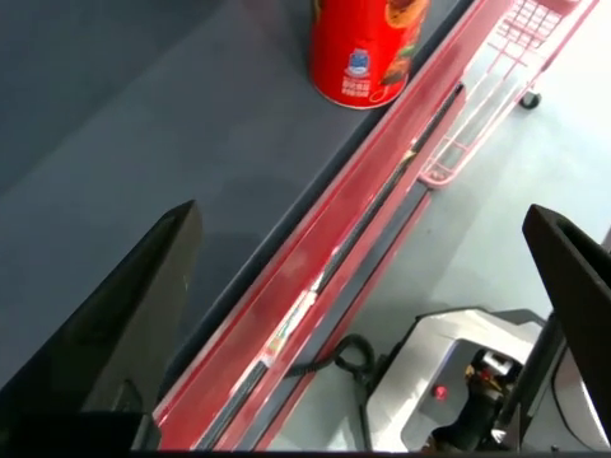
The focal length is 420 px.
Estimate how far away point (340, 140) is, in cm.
26.3
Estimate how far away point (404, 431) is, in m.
0.868
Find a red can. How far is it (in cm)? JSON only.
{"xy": [364, 29], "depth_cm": 21.6}
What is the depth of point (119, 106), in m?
0.266
